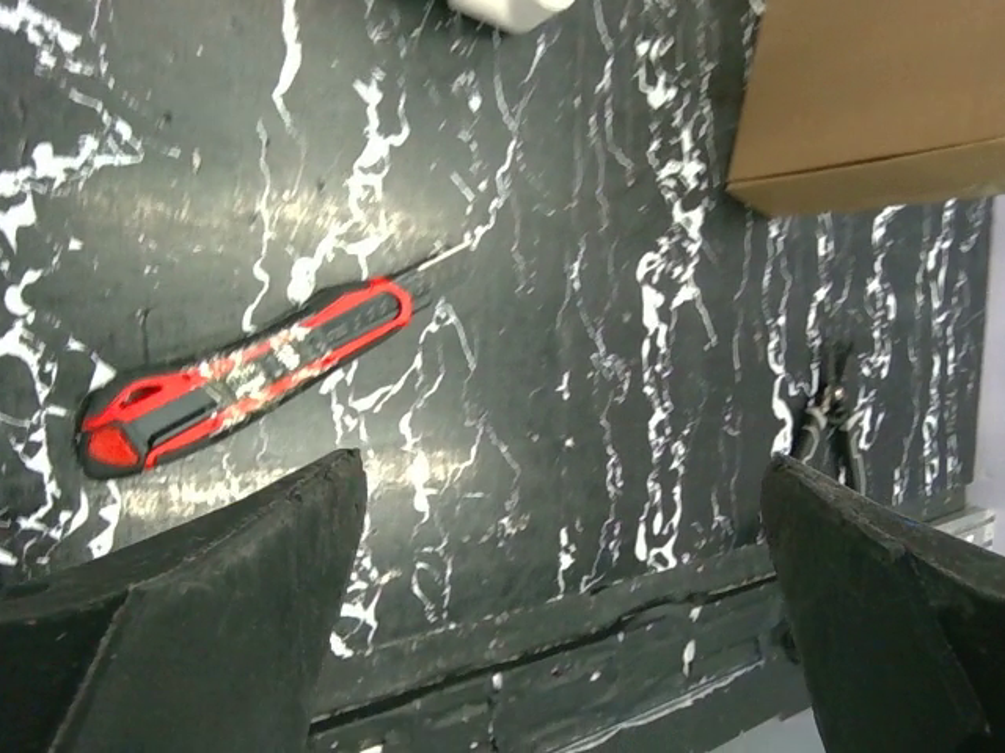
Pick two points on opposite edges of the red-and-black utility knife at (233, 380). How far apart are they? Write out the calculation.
Real span ≈ 16.2 cm
Endpoints: (75, 446), (431, 299)
Span in the image = √((431 − 75)² + (446 − 299)²) = 385 px
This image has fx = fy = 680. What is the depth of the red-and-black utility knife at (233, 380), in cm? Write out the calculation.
Depth = focal length × real span / span in the image = 680 × 16.2 / 385 = 28.6 cm
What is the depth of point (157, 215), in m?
0.272
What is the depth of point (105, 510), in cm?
26.9
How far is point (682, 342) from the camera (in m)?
0.463
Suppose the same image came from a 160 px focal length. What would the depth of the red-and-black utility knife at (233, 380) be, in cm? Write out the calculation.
Depth = focal length × real span / span in the image = 160 × 16.2 / 385 = 6.7 cm
